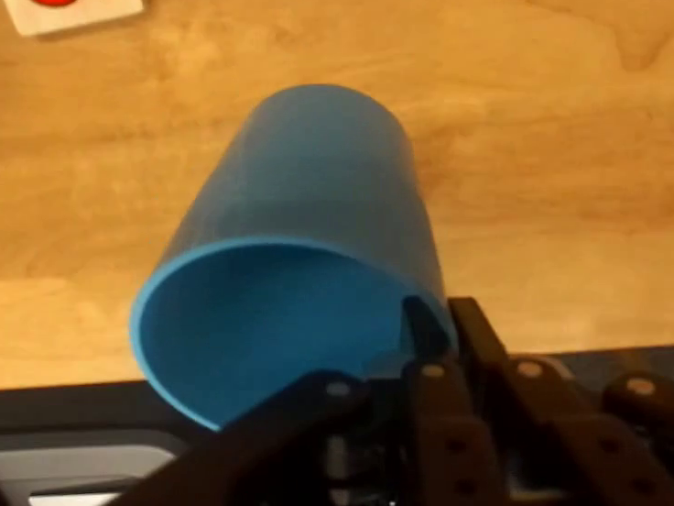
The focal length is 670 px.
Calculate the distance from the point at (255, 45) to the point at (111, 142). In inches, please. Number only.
3.2

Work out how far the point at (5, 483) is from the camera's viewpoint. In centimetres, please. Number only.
76.1

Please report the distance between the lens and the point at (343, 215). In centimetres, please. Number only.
14.9

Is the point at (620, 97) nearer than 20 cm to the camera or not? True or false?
False

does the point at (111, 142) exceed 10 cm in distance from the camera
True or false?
True

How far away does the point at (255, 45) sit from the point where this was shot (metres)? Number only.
0.285

